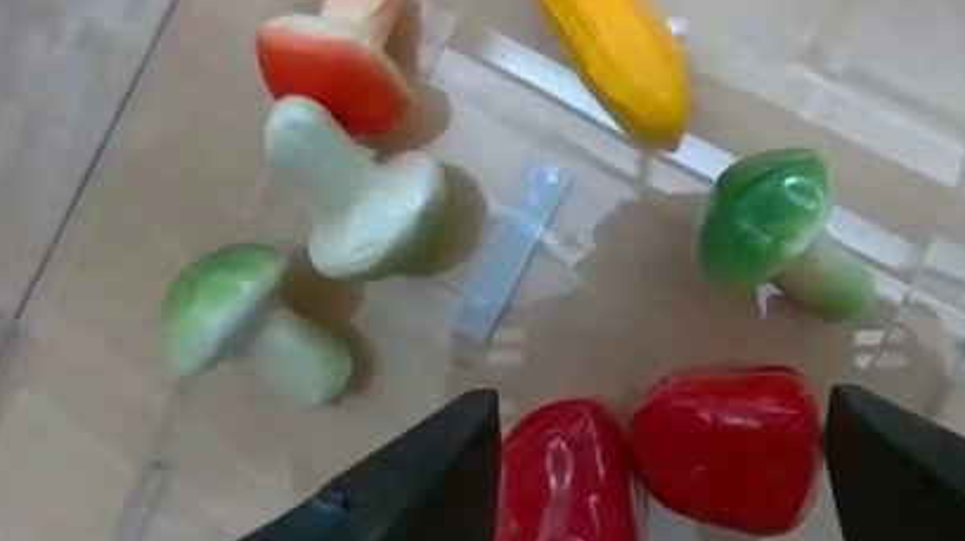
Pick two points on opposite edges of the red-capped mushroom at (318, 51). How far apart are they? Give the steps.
Real size ≈ 2.2 cm
Edges: (259, 54), (382, 49)
Apparent size = √((382 − 259)² + (54 − 49)²) = 123 px
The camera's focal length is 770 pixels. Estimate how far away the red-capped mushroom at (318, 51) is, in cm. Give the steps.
Depth = focal length × real size ÷ apparent size = 770 × 2.2 ÷ 123 = 13.8 cm
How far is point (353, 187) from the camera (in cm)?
13.8
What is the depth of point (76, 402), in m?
0.173
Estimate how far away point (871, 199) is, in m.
0.153
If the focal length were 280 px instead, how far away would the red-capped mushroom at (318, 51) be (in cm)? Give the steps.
Depth = focal length × real size ÷ apparent size = 280 × 2.2 ÷ 123 = 5.0 cm
